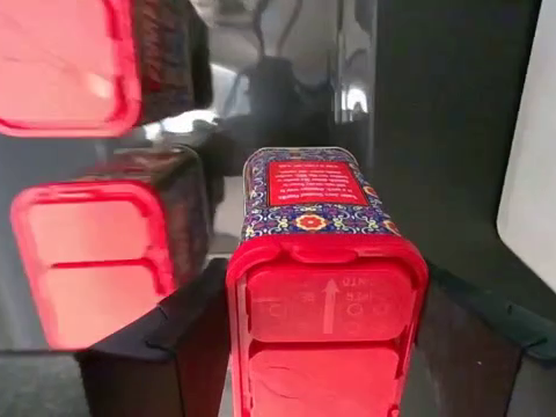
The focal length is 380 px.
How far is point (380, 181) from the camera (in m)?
0.205
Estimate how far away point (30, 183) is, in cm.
19.7
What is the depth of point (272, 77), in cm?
18.5
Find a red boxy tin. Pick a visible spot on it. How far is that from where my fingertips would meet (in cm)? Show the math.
Where the fingertips would meet: at (318, 278), depth ~ 11.0 cm
Red boxy tin: at (328, 273), depth ~ 8.2 cm
Forward = object depth - fingertip depth = 8.2 - 11.0 = -2.8 cm
Right of the fingertips ~ 0.0 cm
Down from the fingertips ~ -0.6 cm
Total distance = sqrt(forward**2 + right**2 + down**2) = sqrt((-2.8)**2 + 0.0**2 + (-0.6)**2) = 2.9 cm
